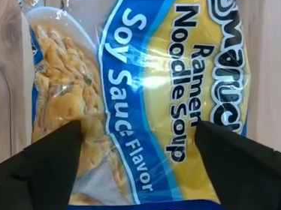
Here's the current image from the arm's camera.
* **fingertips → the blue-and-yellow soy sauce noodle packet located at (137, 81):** 24 mm
